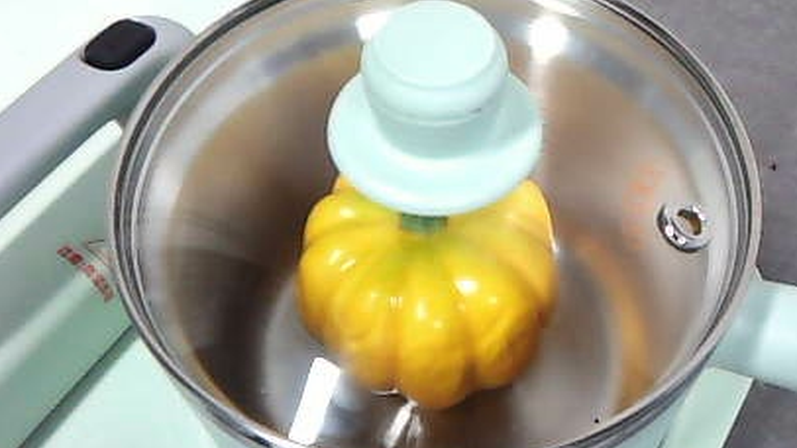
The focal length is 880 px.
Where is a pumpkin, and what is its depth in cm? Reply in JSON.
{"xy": [432, 305], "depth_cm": 24.8}
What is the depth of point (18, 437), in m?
0.27
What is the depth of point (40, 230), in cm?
26.9
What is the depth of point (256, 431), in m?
0.18
